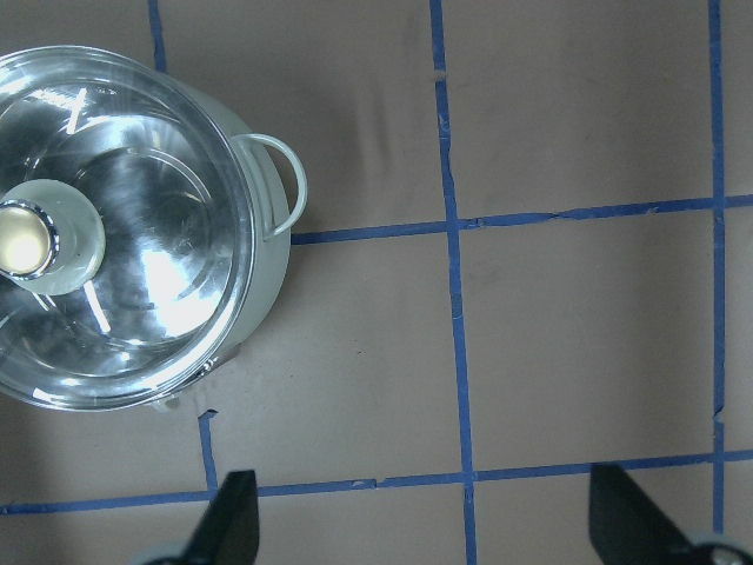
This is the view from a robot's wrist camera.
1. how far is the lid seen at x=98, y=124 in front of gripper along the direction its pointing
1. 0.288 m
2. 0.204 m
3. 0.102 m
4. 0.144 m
1
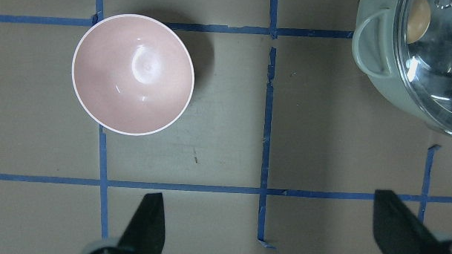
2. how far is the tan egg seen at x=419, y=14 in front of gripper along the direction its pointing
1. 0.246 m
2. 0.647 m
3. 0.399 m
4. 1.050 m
1
